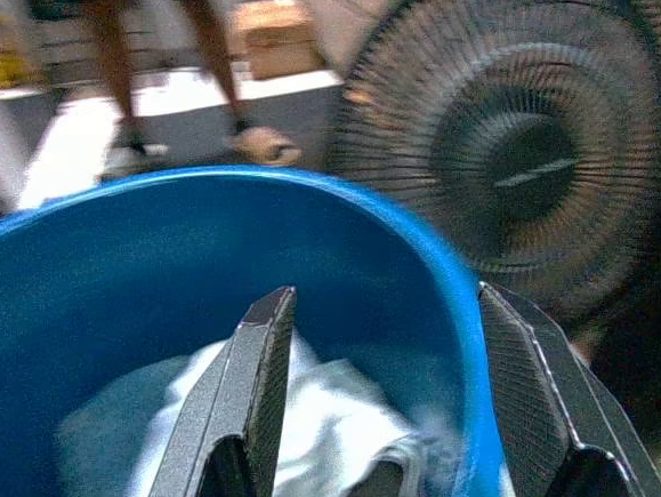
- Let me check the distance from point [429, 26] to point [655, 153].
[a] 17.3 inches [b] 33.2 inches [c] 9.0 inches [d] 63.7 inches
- c
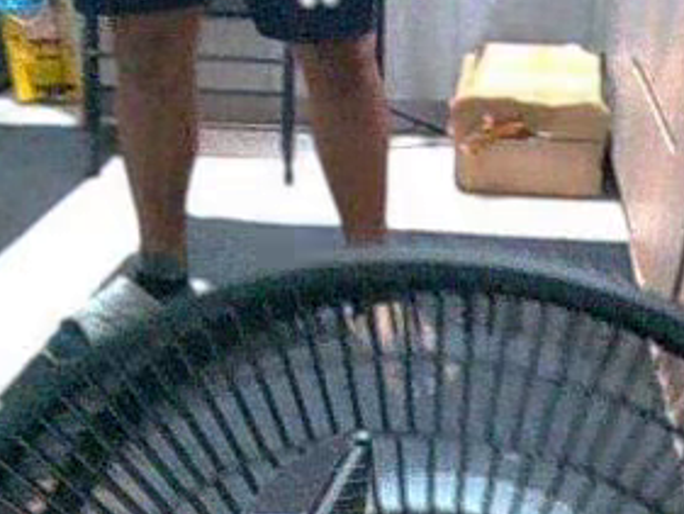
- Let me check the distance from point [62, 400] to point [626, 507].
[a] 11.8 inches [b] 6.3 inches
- b
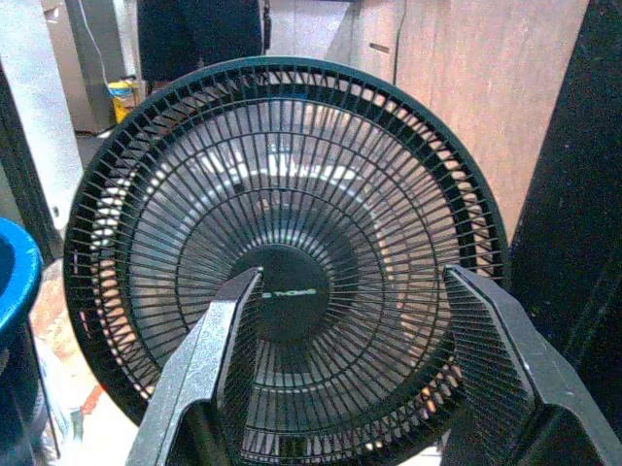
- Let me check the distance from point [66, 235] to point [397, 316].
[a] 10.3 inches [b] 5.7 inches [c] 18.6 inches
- a
